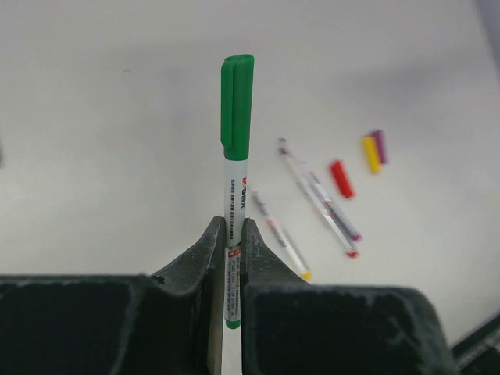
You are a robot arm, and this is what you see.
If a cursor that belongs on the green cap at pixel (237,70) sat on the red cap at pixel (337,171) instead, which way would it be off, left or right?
right
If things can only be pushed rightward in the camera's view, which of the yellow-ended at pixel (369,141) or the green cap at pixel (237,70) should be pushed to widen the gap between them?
the yellow-ended
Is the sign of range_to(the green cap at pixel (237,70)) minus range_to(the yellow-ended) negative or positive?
negative
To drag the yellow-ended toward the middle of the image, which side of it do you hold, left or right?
left
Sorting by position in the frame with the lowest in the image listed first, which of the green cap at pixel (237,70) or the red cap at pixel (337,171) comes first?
the red cap
